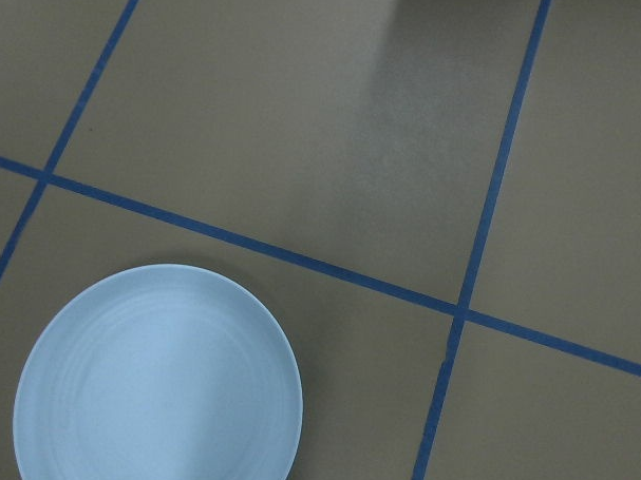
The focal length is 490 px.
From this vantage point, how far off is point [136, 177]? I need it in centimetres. Approx. 46 cm
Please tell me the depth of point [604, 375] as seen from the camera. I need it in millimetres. Approx. 422 mm
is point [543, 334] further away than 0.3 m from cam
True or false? True
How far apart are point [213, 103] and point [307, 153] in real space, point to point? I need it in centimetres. Approx. 11 cm
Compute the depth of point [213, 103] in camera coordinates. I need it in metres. Approx. 0.48 m
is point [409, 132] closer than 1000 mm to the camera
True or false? True
